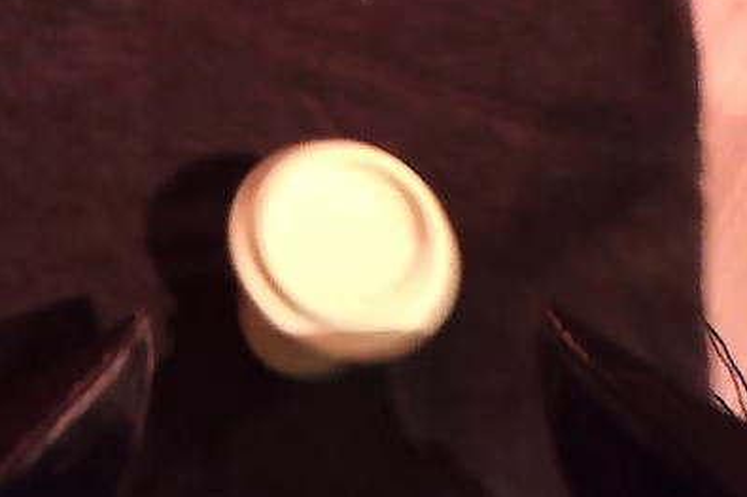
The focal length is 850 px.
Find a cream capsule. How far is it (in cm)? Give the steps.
Location: (345, 254)
Opposite edges: (317, 141), (366, 364)
Size in pixels = √((366 - 317)² + (364 - 141)²) = 228 px
Physical size ≈ 3.7 cm
Depth = focal length × physical size / size in pixels = 850 × 3.7 / 228 = 13.8 cm
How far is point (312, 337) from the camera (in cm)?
12.8
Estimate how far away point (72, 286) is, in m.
0.159
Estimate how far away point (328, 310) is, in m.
0.127
